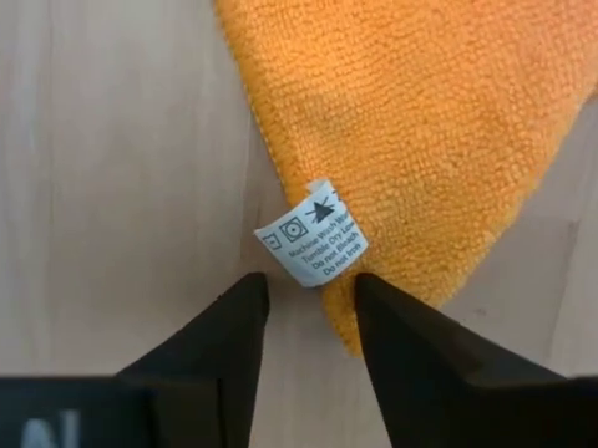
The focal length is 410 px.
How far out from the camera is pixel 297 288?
0.10 metres

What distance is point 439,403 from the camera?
63 millimetres

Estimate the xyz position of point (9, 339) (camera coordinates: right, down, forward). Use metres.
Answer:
(-0.067, 0.027, 0.089)

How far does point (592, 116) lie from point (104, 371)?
0.435 ft

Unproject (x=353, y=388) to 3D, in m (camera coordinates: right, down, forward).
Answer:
(0.014, 0.044, 0.108)

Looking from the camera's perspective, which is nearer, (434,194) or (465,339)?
(465,339)

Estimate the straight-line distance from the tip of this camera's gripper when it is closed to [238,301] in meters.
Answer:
0.03

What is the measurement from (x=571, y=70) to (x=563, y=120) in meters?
0.01

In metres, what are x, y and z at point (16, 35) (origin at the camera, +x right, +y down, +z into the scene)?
(-0.056, -0.037, 0.077)

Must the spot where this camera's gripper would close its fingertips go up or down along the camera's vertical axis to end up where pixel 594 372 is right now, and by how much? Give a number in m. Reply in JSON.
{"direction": "down", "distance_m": 0.022}

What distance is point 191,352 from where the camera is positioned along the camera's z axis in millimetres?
63

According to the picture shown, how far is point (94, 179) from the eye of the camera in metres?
0.09

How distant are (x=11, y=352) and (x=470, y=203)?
113 mm

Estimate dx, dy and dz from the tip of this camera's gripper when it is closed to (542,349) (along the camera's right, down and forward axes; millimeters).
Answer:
(59, 14, 1)

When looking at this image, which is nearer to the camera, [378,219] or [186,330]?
[186,330]

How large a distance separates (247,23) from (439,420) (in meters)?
0.08

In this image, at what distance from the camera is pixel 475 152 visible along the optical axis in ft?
0.32

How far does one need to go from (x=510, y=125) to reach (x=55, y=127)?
0.328ft

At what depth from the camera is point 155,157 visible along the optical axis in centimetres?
8.6

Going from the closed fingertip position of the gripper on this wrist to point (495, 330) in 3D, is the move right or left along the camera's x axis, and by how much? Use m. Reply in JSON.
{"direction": "right", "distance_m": 0.045}

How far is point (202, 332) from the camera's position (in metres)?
0.07

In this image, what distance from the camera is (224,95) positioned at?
0.287 feet

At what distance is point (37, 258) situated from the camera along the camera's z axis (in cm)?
8.7
